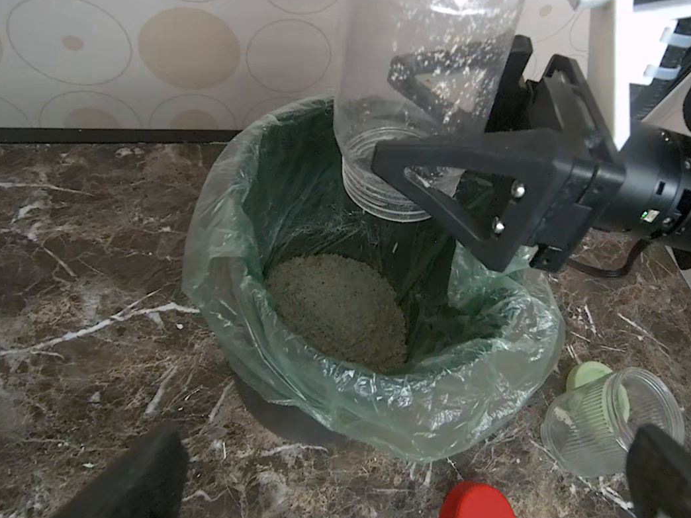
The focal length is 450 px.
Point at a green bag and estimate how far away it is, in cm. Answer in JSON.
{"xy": [392, 421], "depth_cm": 22.8}
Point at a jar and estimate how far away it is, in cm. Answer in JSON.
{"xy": [428, 8], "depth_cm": 15.5}
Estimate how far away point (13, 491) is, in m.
0.340
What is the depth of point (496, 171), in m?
0.182
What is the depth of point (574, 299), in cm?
63.3
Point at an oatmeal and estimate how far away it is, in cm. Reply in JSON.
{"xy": [339, 307], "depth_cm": 45.4}
